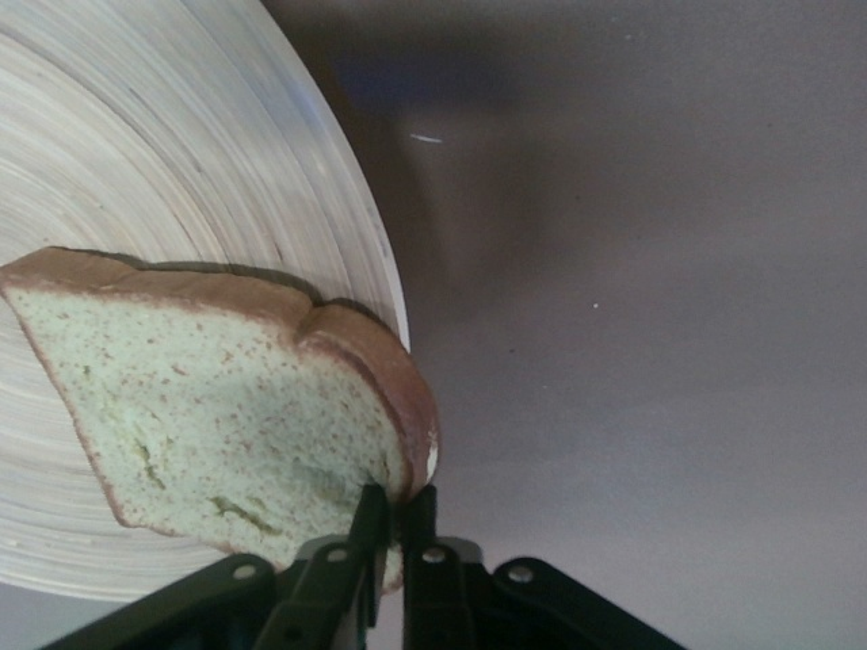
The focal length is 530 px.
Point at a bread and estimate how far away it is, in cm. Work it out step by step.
Position in the image: (236, 406)
Edge pixels: (43, 363), (435, 465)
Size in pixels = sqrt((435 - 43)^2 + (465 - 363)^2) = 405 px
True size: about 12.5 cm
Depth = focal length * true size / size in pixels = 530 * 12.5 / 405 = 16.4 cm
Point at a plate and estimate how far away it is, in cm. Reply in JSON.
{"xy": [170, 134], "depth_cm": 14.3}
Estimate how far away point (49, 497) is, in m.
0.225
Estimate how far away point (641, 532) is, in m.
0.240
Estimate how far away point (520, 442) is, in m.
0.217
